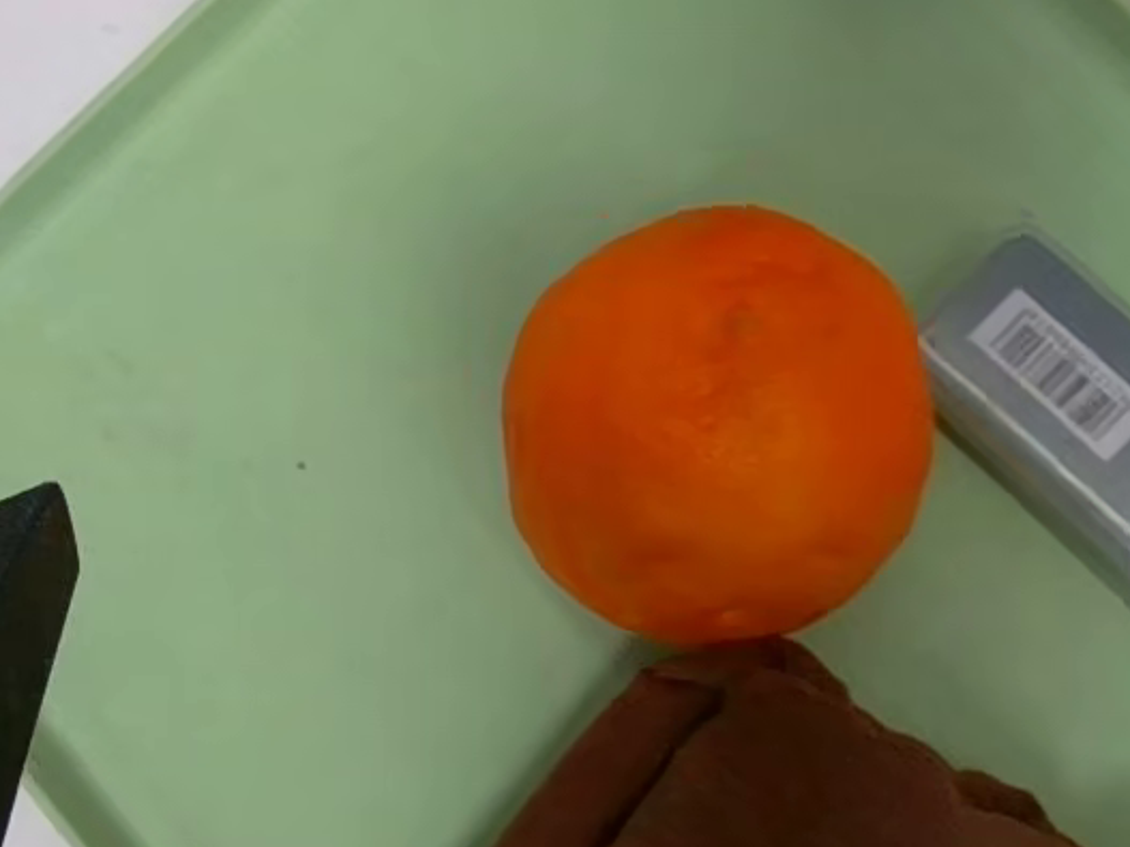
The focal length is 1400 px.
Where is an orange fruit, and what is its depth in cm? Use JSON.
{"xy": [715, 393], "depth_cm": 21.1}
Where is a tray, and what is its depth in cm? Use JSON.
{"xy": [618, 13], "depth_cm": 29.5}
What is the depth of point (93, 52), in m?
0.318
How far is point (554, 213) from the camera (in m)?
0.293
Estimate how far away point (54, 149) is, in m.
0.306
